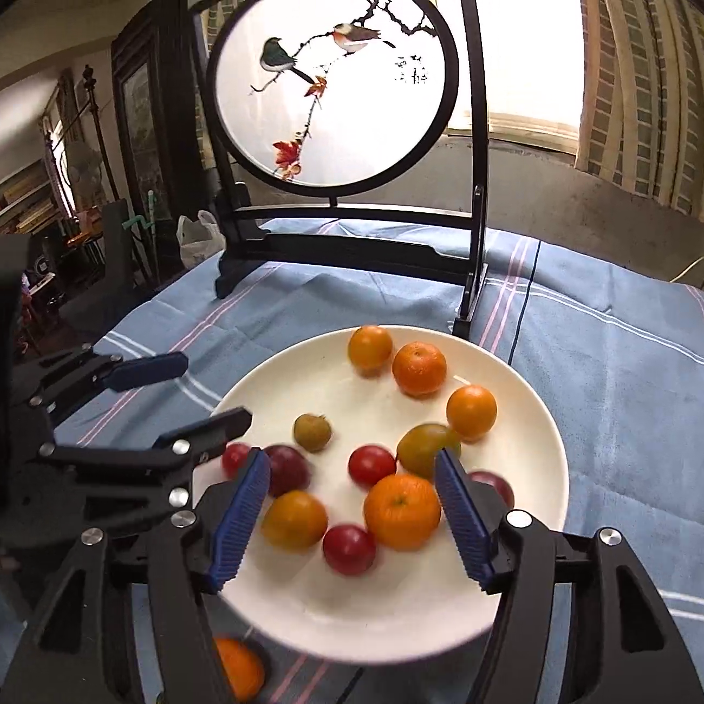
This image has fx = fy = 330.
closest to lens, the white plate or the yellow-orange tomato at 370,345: the white plate
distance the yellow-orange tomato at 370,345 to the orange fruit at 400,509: 141 mm
